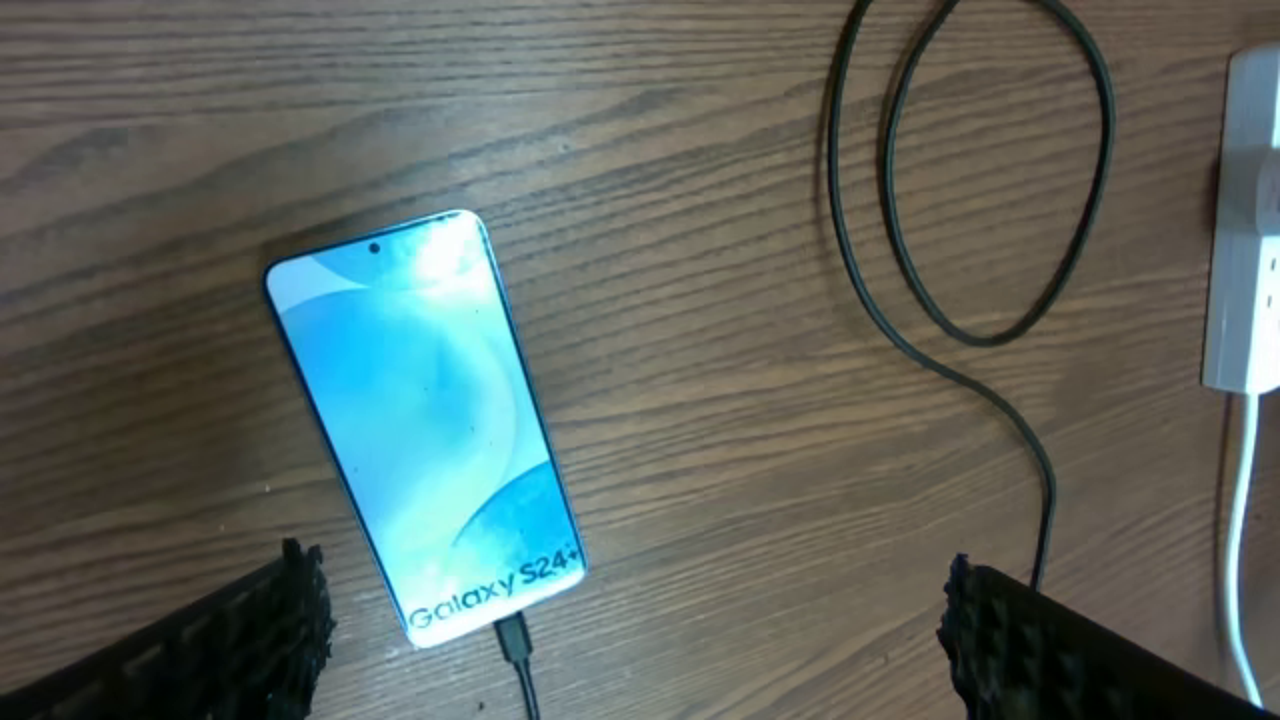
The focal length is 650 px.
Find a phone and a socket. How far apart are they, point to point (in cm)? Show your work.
Phone: at (389, 301), depth ≈ 22.4 cm
Socket: at (1243, 327), depth ≈ 39.6 cm
Offset across the image ≈ 45.7 cm
Depth offset = 39.6 - 22.4 = 17.2 cm
Straight-line distance = sqrt(offset across the image^2 + depth offset^2) = sqrt(45.7^2 + 17.2^2) = 48.8 cm
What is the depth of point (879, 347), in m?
0.317
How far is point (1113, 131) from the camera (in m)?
0.343
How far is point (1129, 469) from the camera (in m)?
0.410
